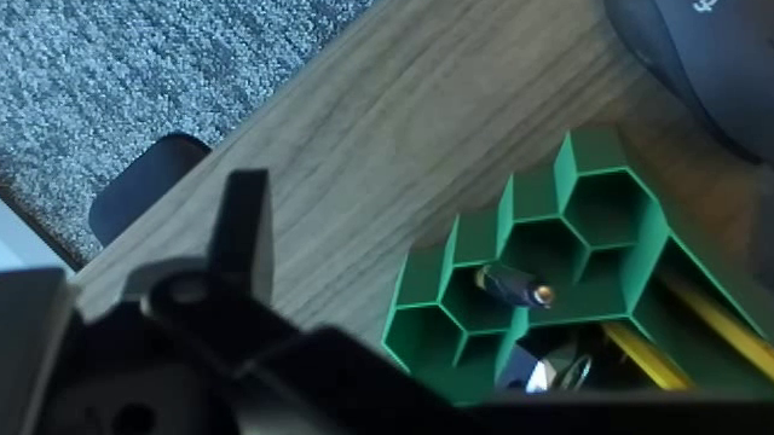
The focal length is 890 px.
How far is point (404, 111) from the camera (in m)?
0.319
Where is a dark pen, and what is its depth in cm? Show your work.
Location: (514, 285)
Endpoints: (476, 273), (552, 301)
Span in pixels = √((552 - 476)² + (301 - 273)²) = 81 px
True span ≈ 2.5 cm
Depth = focal length × true span / span in pixels = 890 × 2.5 / 81 = 27.5 cm
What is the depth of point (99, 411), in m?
0.109
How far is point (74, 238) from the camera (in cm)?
122.3
